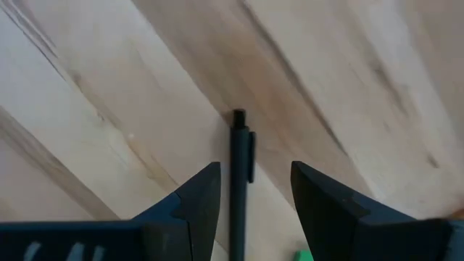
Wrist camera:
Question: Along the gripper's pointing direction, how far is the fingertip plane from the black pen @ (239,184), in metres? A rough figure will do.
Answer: 0.02 metres

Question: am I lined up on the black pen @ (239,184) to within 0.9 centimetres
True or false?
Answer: False

